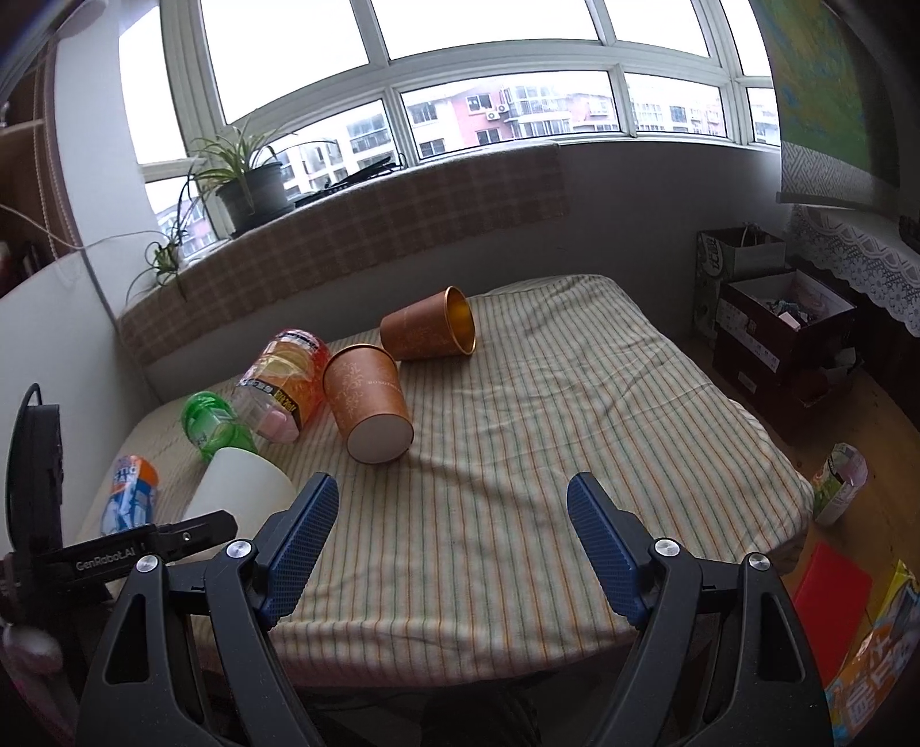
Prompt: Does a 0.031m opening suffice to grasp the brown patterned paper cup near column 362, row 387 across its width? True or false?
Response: false

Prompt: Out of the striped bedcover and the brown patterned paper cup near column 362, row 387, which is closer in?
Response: striped bedcover

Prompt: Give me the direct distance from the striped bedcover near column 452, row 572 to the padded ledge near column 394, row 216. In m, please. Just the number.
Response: 0.481

